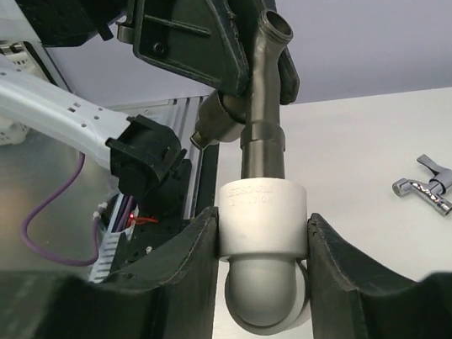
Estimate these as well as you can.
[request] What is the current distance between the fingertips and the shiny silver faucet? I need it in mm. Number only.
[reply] 391
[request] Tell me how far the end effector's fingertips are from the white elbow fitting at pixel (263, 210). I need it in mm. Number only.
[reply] 24
